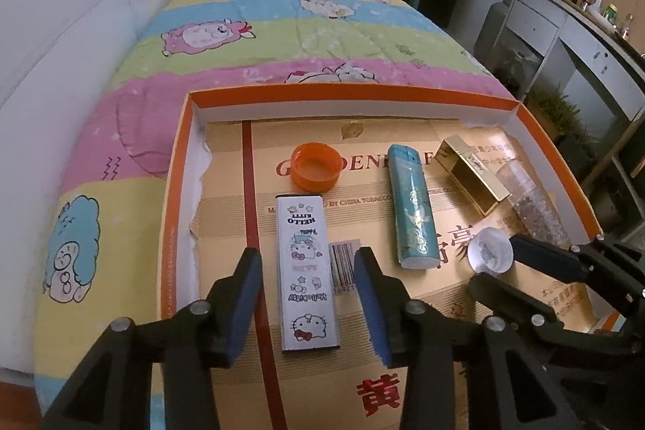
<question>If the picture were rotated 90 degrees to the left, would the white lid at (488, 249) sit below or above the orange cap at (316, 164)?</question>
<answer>Above</answer>
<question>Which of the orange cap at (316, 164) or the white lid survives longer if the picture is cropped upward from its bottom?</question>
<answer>The orange cap</answer>
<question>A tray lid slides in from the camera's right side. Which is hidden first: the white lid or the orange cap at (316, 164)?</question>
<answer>The white lid</answer>
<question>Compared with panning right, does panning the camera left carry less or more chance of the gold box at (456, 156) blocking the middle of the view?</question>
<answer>Less</answer>
